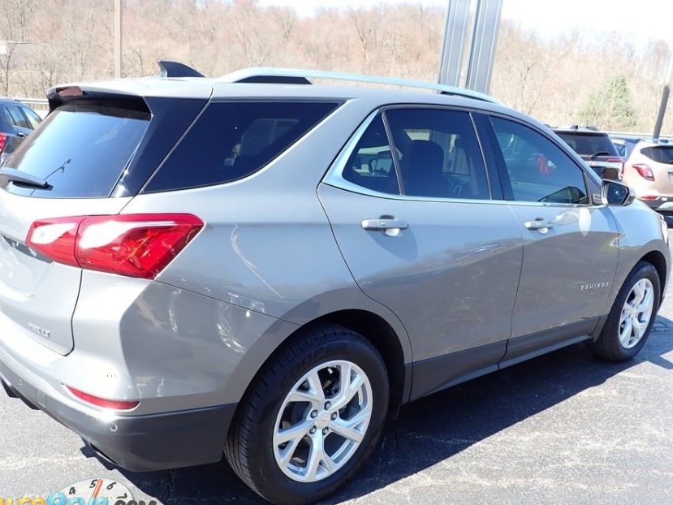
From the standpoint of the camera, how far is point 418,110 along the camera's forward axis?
3.00m

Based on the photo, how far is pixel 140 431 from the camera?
6.73 feet

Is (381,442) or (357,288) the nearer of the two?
(357,288)

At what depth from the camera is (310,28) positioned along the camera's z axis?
52.7 meters

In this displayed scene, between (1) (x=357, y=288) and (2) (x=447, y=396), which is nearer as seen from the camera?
(1) (x=357, y=288)

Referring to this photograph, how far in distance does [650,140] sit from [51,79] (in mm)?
32003

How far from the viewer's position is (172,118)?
2190mm

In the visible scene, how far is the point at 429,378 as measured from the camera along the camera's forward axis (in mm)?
2986

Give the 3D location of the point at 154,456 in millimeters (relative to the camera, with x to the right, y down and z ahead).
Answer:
(-670, 752, 2123)

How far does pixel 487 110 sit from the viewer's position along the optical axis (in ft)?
11.0

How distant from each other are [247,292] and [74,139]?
1.03 m

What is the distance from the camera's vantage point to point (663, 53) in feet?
177

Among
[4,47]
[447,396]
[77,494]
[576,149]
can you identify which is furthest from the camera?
[4,47]

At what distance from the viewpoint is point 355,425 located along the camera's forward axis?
2.67m

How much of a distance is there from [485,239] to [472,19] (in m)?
7.04

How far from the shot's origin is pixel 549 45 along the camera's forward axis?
54912mm

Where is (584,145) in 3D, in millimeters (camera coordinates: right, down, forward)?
(4755, -2042, 11152)

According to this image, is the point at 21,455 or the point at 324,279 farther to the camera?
the point at 21,455

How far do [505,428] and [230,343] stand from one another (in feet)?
6.51

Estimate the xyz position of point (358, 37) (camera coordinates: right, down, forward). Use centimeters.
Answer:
(197, -1933, 5253)

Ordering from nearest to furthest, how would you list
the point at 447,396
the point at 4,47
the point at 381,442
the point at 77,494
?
the point at 77,494 → the point at 381,442 → the point at 447,396 → the point at 4,47

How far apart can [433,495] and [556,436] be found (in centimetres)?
100

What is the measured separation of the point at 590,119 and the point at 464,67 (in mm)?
29712
